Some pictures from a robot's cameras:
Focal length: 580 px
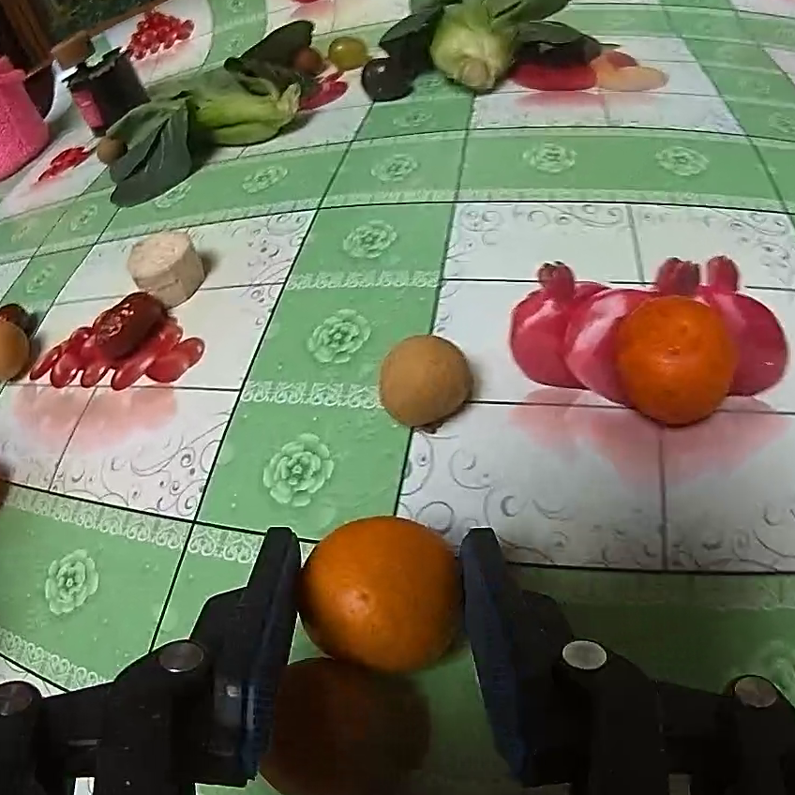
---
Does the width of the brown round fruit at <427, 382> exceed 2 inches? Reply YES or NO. NO
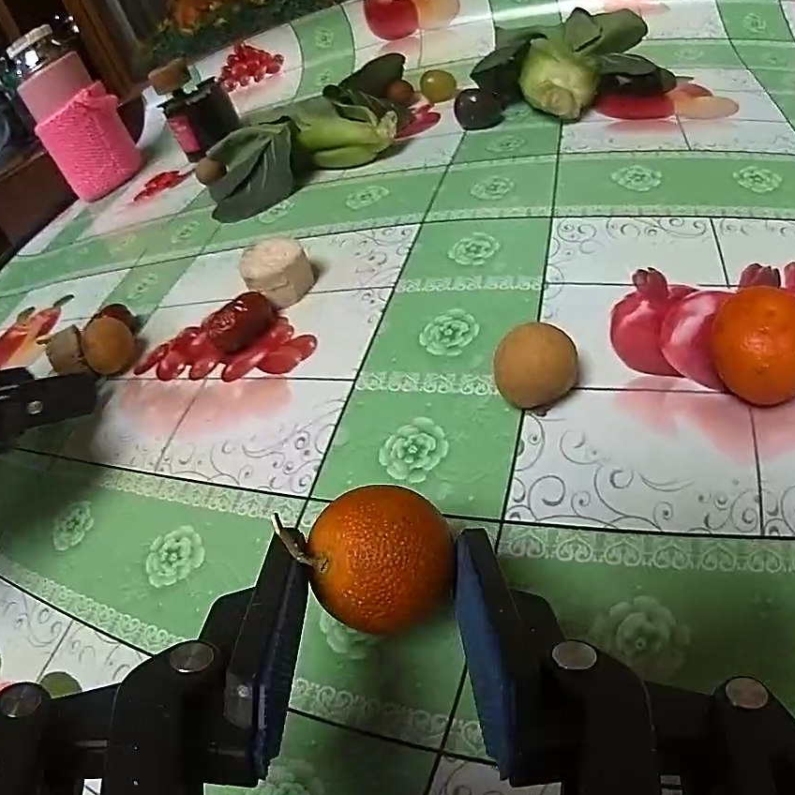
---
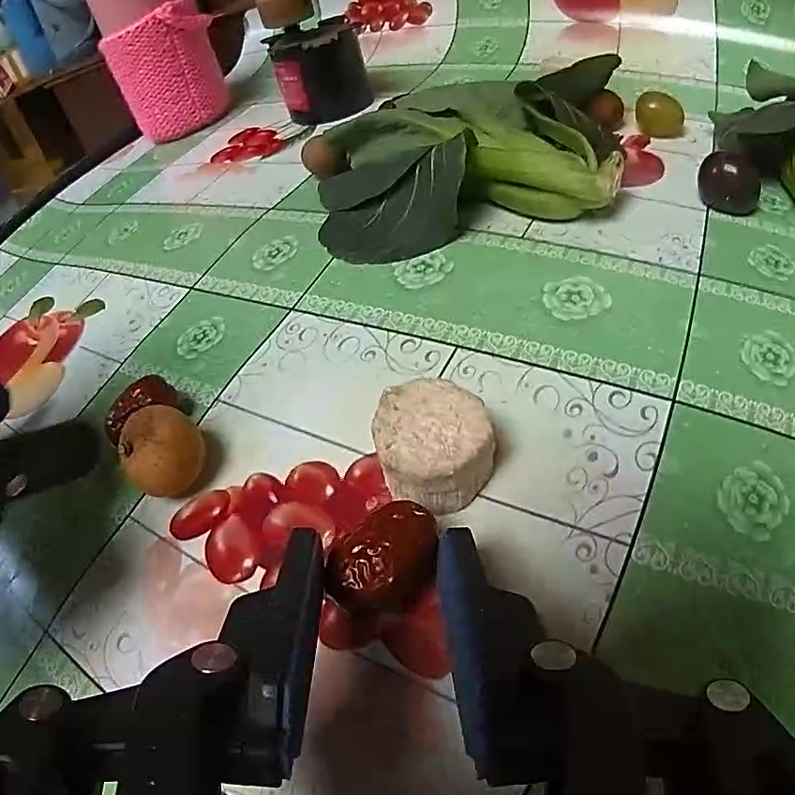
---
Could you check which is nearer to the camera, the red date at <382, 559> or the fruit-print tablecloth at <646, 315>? the red date
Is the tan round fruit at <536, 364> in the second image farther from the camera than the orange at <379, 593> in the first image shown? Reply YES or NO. YES
